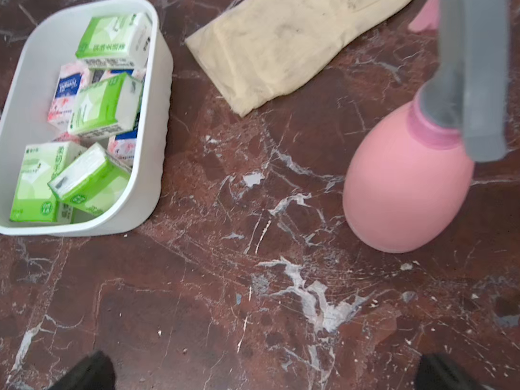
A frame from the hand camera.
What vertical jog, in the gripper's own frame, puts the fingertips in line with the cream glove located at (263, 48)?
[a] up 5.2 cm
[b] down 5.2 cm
a

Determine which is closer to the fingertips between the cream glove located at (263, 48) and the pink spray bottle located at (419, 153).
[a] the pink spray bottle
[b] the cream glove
a

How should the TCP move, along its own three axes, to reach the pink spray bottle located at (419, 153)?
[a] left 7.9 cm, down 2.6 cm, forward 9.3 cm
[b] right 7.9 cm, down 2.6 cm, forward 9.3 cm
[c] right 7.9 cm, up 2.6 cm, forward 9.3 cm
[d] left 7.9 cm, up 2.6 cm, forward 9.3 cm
c

